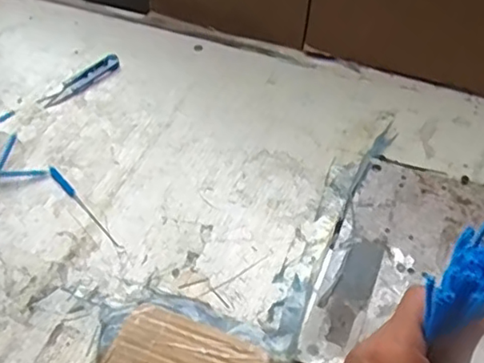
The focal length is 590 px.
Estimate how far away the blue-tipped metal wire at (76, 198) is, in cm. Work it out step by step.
Edges: (48, 167), (123, 248)
Actual span ~ 10.2 cm
Span in the image = sqrt((123 - 48)**2 + (248 - 167)**2) = 110 px
Depth = focal length * actual span / span in the image = 590 * 10.2 / 110 = 54.7 cm
